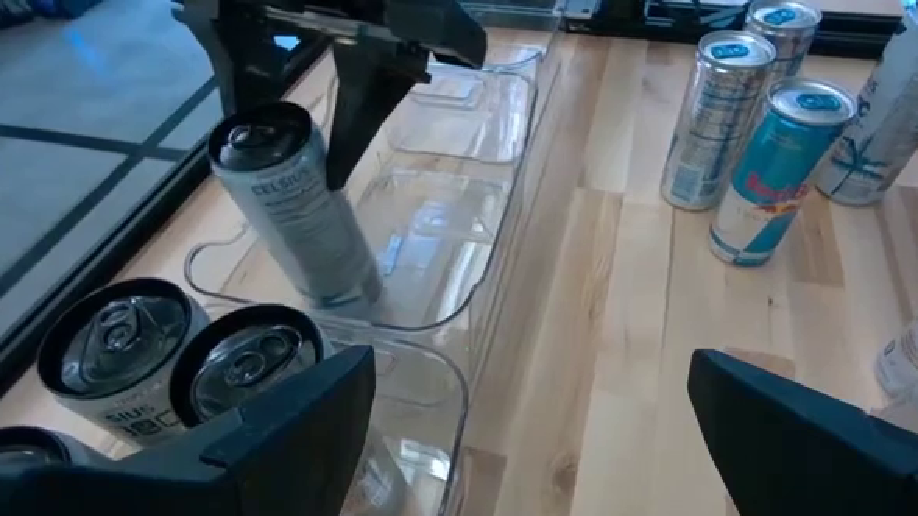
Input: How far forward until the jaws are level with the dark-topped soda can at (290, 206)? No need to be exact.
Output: 17 cm
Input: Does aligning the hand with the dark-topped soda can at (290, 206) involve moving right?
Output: no
